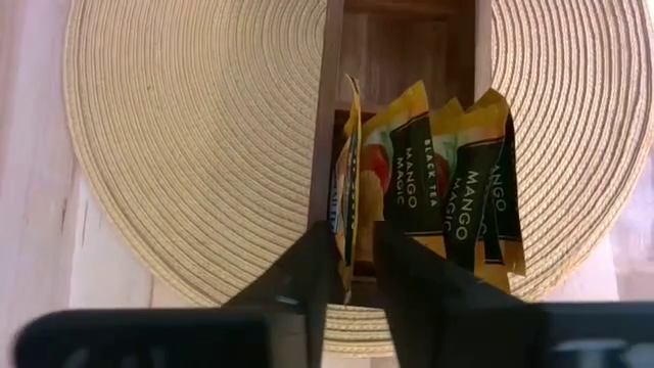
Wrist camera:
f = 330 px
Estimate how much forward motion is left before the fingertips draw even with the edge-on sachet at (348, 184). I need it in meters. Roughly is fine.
about 0.01 m
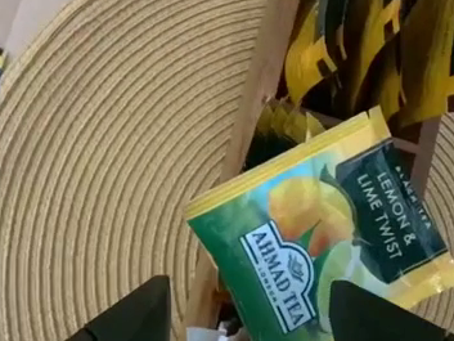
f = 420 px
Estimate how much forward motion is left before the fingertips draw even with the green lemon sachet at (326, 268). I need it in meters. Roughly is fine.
about 0.02 m
